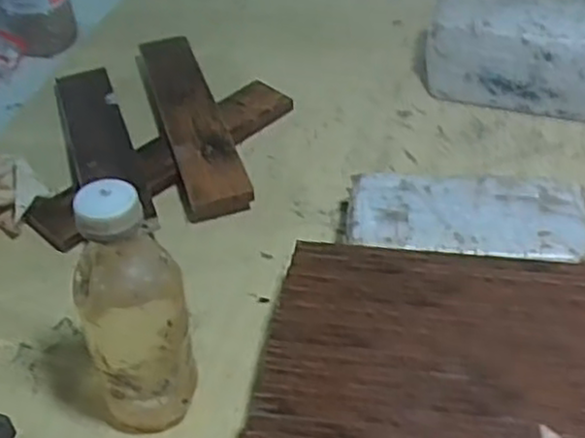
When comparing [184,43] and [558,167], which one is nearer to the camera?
[558,167]

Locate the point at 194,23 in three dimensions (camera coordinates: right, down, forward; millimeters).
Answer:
(-134, -266, 1037)

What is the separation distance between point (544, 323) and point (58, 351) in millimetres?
391

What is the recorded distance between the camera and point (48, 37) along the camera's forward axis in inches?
39.16

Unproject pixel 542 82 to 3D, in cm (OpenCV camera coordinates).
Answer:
(27.1, -14.8, 81.9)

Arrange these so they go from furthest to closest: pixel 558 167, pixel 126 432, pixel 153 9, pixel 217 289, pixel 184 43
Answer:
pixel 153 9
pixel 184 43
pixel 558 167
pixel 217 289
pixel 126 432

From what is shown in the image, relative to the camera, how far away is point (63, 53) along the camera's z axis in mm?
1011

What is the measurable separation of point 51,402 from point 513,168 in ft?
1.635

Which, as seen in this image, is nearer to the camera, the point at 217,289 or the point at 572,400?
the point at 572,400

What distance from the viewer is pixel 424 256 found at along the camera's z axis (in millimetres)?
626

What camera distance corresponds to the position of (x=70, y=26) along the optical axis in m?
1.007

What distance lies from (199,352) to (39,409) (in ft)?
0.429

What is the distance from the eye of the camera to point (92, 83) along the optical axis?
87.5cm

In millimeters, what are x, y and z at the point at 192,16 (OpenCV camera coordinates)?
(-137, -278, 1044)

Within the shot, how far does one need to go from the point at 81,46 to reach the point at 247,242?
0.460 meters

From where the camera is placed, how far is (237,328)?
2.120 feet

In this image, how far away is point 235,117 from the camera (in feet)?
2.744

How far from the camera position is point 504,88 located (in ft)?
2.761

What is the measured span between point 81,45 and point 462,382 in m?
0.723

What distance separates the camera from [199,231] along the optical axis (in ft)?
2.400

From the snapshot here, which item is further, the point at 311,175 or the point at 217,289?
the point at 311,175

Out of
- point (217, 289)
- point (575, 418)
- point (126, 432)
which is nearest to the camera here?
point (575, 418)

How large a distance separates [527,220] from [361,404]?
234 mm
